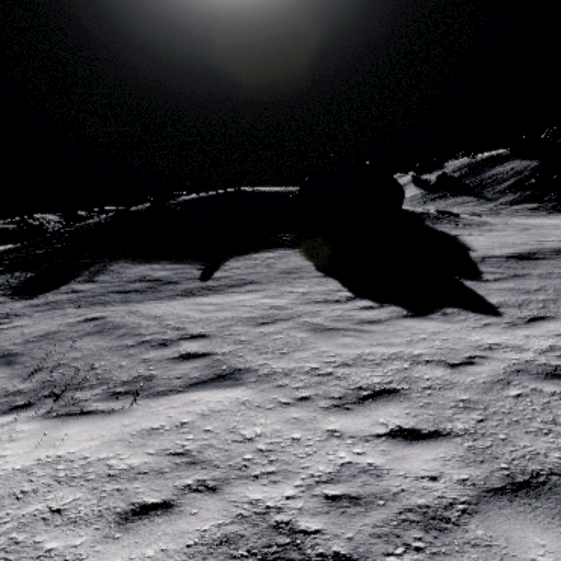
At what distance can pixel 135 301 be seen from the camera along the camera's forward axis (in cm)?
1363

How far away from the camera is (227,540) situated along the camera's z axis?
2.97 m

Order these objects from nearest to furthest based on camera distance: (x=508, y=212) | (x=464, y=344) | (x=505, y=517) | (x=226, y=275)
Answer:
1. (x=505, y=517)
2. (x=464, y=344)
3. (x=226, y=275)
4. (x=508, y=212)

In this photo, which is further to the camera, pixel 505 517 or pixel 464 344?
pixel 464 344

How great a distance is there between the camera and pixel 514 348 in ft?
20.8

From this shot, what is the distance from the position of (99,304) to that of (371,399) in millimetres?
10485

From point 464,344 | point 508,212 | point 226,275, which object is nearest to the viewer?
point 464,344

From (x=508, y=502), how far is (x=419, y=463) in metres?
0.79

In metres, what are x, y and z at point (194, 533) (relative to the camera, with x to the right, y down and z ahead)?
(-0.56, 1.68, 3.08)

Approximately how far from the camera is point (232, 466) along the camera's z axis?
3925 mm

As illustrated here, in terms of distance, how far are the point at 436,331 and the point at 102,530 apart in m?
5.92

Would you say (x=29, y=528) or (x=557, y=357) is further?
(x=557, y=357)

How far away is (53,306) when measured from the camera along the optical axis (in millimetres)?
14332

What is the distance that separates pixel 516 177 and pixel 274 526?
2840 inches

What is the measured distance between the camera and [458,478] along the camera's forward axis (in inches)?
135

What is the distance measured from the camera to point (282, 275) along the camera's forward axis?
14.7 m

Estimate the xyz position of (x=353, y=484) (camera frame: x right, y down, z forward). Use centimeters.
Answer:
(56, 157, 349)

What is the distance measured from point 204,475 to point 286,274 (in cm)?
1116

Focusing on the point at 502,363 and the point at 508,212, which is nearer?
the point at 502,363

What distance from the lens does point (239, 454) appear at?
13.6 ft

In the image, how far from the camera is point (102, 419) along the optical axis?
545cm

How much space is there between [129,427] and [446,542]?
3.37m

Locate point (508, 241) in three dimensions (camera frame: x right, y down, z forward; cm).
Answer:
(828, -137, 1697)
